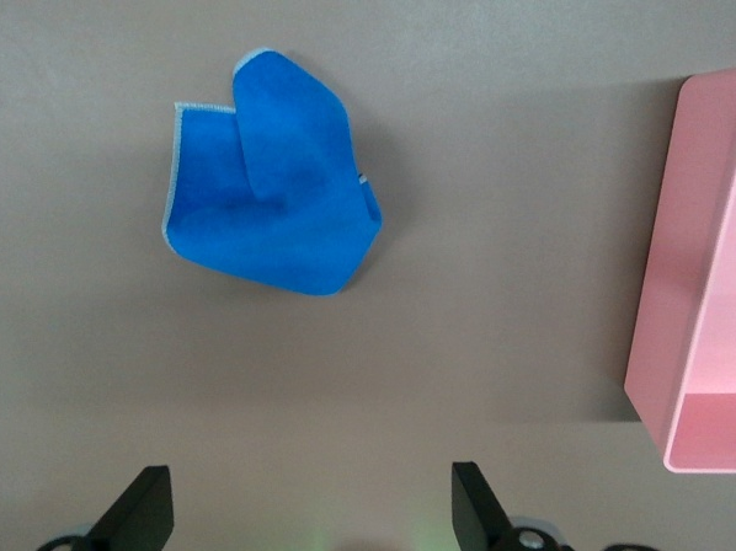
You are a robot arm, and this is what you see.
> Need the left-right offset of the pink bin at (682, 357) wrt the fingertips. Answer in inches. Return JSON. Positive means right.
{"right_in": 11.0}
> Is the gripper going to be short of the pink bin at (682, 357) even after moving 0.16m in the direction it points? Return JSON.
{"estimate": true}
